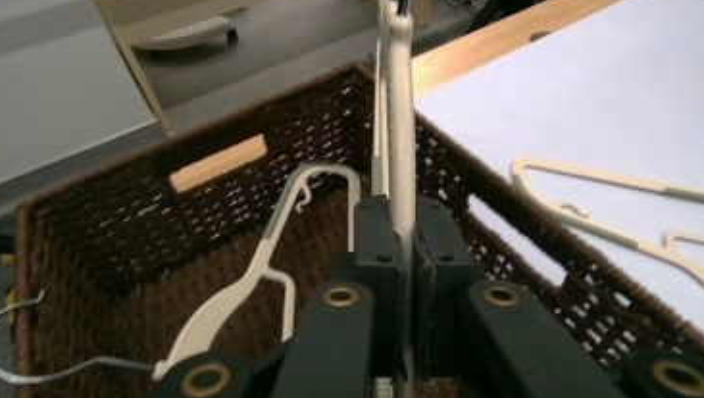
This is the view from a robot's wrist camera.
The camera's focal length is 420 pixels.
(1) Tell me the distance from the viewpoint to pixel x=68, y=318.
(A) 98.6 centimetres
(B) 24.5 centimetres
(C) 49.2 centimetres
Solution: B
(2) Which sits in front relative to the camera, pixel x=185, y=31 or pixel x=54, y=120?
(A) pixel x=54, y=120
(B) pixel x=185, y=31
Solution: A
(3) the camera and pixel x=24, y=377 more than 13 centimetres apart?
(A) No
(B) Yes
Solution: B
